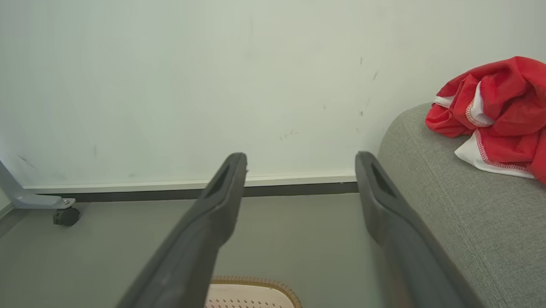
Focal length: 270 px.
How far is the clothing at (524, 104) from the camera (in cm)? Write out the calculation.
True size: about 12.6 cm
Opposite edges: (505, 173), (537, 61)
Size in the image = sqrt((537 - 505)^2 + (173 - 61)^2) = 116 px
Distance from the camera = focal length * true size / size in the image = 270 * 12.6 / 116 = 29.3 cm
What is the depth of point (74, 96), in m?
0.689
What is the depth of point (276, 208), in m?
0.796
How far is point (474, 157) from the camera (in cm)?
32.8
